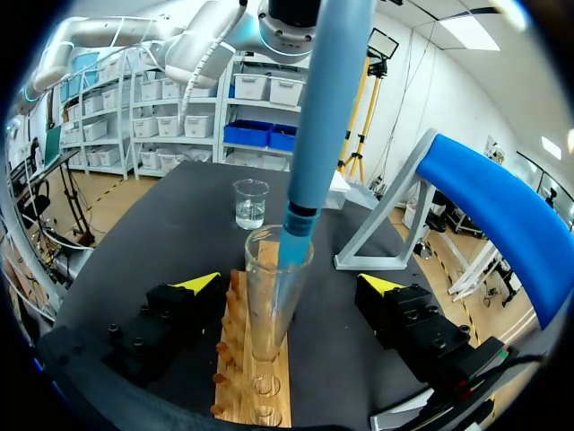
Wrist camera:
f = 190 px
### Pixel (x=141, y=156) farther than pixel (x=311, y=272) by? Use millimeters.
about 1555 mm

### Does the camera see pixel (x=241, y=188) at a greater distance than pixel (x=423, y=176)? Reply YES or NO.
YES

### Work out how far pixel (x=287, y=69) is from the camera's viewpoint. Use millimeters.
about 1583 mm

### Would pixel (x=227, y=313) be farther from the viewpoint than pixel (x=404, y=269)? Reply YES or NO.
NO

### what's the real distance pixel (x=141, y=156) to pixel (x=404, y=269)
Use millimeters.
about 2827 mm

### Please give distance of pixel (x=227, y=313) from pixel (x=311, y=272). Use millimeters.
about 156 mm

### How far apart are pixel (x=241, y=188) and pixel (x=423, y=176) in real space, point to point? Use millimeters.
about 310 mm

